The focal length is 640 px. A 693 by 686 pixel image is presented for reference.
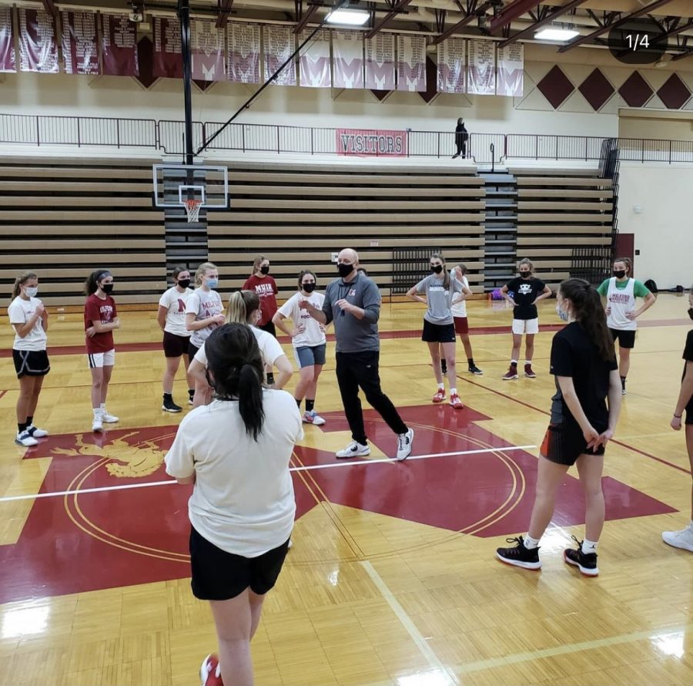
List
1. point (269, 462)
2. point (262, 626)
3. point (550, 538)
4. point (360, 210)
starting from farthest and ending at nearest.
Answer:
point (360, 210)
point (550, 538)
point (262, 626)
point (269, 462)

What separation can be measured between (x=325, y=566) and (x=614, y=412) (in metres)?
2.01

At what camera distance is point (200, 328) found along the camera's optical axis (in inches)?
259

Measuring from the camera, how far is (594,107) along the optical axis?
2459cm

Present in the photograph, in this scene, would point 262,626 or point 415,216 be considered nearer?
point 262,626

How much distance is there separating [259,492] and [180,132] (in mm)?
20067

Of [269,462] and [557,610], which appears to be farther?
[557,610]

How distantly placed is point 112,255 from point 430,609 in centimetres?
1863

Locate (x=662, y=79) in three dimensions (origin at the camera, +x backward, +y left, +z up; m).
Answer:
(-25.36, -12.54, 10.43)

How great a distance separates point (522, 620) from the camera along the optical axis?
11.3 ft

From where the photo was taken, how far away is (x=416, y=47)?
2175 cm

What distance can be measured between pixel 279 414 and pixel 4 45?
2051 centimetres

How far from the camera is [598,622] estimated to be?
3400mm

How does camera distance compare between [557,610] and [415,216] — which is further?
[415,216]

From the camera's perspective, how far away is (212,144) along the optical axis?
2056 cm

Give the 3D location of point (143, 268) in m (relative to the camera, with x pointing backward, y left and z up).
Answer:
(-20.27, 6.43, 2.36)

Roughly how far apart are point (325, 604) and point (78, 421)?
5.05 m

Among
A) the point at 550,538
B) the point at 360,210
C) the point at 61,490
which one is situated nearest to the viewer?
the point at 550,538

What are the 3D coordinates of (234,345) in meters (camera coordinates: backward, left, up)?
(-2.34, 0.41, -0.01)

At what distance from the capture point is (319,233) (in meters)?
21.8

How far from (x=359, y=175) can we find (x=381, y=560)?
19.4 meters

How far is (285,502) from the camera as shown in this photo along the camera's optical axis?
247cm

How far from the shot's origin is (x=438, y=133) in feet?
74.7
